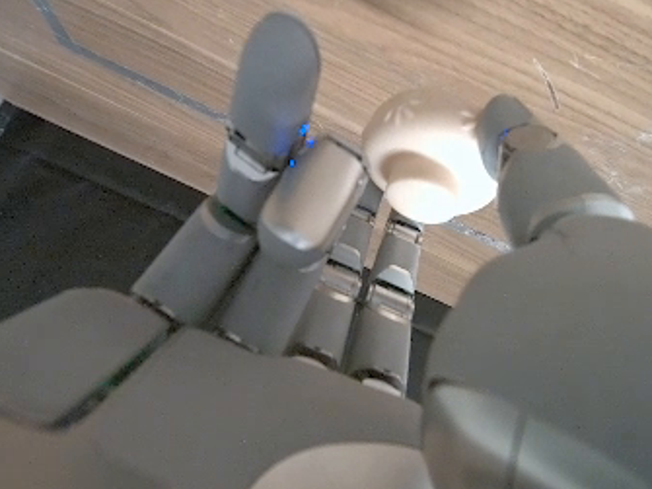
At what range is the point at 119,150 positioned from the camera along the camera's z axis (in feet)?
2.06

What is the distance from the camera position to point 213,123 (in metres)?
0.44

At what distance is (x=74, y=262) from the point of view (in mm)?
617

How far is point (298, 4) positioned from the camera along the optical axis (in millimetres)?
255

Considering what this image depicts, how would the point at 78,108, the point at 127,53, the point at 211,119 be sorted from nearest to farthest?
the point at 127,53 → the point at 211,119 → the point at 78,108

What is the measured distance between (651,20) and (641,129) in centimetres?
6.8

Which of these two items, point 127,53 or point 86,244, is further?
point 86,244

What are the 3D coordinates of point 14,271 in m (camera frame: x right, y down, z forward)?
(-0.419, 0.035, 0.609)

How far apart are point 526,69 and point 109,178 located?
589 millimetres

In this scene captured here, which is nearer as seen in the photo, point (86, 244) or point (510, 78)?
point (510, 78)

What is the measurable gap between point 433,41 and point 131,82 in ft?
1.03

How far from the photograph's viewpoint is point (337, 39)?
0.871 feet

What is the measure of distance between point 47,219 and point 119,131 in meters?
0.18

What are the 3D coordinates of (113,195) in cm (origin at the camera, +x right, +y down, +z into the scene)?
(-30.3, -6.4, 64.4)

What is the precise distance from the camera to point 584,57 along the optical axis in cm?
20.6

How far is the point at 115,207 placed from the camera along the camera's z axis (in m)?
0.64

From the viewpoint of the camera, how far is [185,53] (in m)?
0.35
